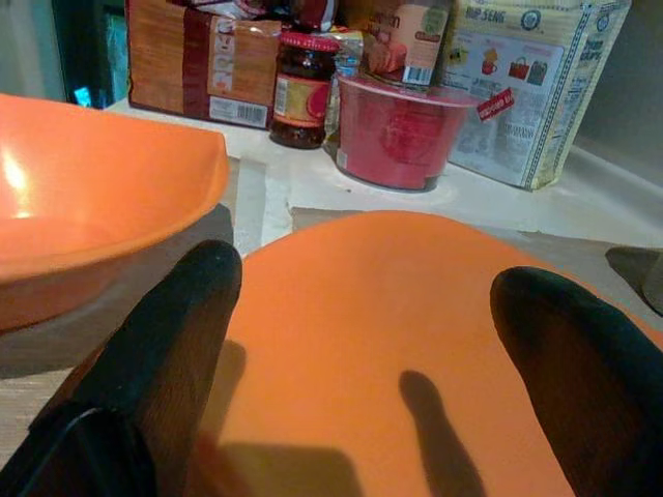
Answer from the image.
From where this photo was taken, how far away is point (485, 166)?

46.6 cm

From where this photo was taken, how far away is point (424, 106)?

33.9 cm

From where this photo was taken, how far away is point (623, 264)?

31.7 cm

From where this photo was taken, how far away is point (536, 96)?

40.2 cm

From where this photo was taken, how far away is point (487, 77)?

43.0 cm

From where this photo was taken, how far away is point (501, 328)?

10.1 cm

